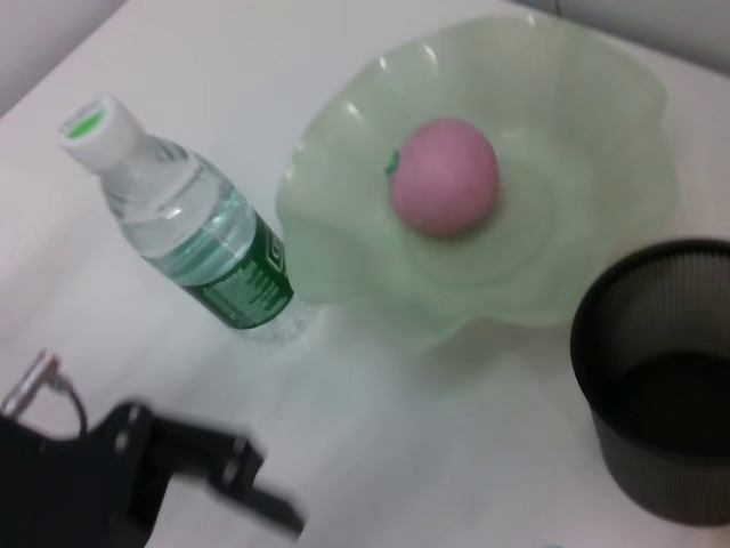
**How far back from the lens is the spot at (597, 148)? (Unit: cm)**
Roughly 38.7 centimeters from the viewpoint.

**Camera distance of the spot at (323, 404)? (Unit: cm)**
The camera is 39.3 centimeters from the spot at (323, 404).

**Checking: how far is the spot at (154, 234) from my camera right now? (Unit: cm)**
I'd estimate 33.4 centimeters.

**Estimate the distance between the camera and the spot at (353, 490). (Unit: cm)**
About 36.1 centimeters from the camera.

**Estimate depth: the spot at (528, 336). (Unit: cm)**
Approximately 36.9 centimeters.

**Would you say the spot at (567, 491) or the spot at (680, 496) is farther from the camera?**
The spot at (567, 491) is farther.

